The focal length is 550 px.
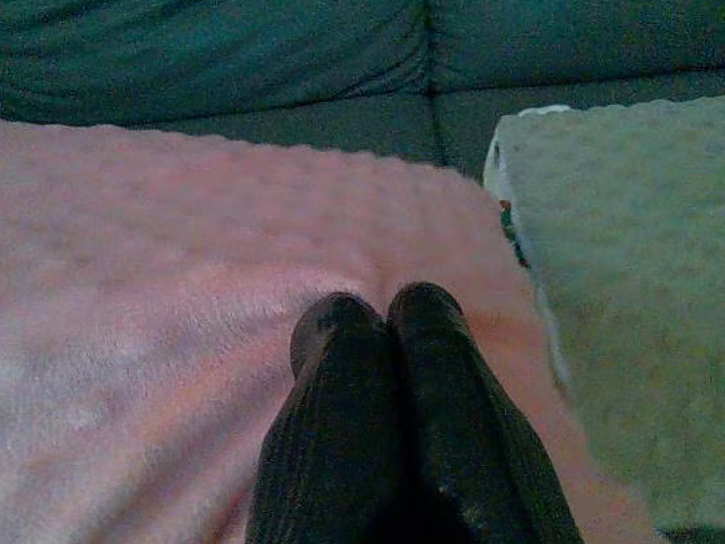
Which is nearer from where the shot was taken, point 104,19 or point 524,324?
point 524,324

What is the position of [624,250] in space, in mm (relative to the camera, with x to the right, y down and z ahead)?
(117, -9, 249)

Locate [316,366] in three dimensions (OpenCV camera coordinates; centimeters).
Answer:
(-0.6, 1.2, 7.1)

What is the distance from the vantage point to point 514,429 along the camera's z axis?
0.212ft

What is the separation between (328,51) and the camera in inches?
20.22

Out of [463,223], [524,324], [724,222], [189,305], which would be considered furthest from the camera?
[724,222]

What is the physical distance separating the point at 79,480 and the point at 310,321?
0.047m

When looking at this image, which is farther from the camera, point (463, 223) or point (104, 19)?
point (104, 19)

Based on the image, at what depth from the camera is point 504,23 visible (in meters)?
0.506

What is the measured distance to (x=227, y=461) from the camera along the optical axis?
91 millimetres

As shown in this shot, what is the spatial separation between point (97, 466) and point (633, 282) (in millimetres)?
216

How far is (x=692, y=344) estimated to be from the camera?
21.0 cm

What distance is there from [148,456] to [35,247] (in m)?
0.078

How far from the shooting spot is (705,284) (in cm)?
22.3

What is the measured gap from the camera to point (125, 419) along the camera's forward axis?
0.313 ft

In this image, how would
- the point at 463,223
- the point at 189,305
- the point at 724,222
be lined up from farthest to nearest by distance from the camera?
the point at 724,222
the point at 463,223
the point at 189,305

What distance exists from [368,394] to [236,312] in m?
0.049

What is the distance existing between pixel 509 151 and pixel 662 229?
0.117 meters

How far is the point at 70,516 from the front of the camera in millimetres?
84

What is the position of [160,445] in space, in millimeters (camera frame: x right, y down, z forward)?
(-35, 30, 92)

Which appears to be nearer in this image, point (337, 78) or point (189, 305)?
point (189, 305)

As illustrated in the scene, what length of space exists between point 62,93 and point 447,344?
567 mm

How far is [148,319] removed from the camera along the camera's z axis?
4.23 inches
